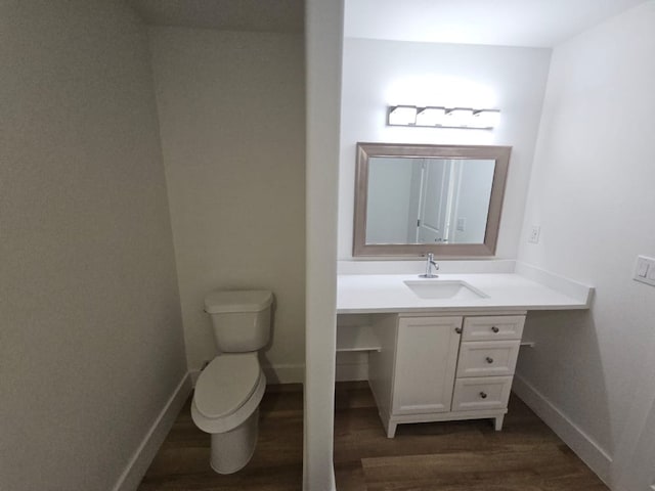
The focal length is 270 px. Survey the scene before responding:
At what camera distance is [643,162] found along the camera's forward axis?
49.3 inches

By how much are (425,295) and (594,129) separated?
4.22 ft

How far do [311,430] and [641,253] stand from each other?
65.9 inches

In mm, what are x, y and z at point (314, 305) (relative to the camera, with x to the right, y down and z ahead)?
(-45, 211, 971)

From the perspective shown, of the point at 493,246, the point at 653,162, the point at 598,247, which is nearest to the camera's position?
the point at 653,162

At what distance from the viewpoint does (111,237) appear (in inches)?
48.3

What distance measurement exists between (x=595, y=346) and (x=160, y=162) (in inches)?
104

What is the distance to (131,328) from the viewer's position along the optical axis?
1.36 metres

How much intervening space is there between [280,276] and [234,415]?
2.71ft

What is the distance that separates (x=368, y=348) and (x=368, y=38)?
1892 mm

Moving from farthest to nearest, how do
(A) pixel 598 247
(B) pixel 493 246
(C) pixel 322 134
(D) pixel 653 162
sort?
1. (B) pixel 493 246
2. (A) pixel 598 247
3. (D) pixel 653 162
4. (C) pixel 322 134

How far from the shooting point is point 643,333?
1269 millimetres

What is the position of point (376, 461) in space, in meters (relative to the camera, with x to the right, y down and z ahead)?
(0.27, 1.19, 1.52)

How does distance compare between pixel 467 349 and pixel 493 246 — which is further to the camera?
pixel 493 246

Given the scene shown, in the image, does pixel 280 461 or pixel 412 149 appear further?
pixel 412 149

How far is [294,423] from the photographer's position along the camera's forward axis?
1.74 metres

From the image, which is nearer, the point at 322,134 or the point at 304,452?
the point at 322,134

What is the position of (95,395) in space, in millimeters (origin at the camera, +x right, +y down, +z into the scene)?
(-956, 618, 1134)

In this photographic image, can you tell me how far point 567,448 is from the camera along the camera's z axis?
159 cm

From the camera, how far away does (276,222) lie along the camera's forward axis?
5.86 ft

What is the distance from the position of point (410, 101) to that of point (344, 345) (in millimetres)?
1612

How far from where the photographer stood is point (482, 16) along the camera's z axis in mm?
1394

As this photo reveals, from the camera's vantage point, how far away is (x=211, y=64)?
61.0 inches
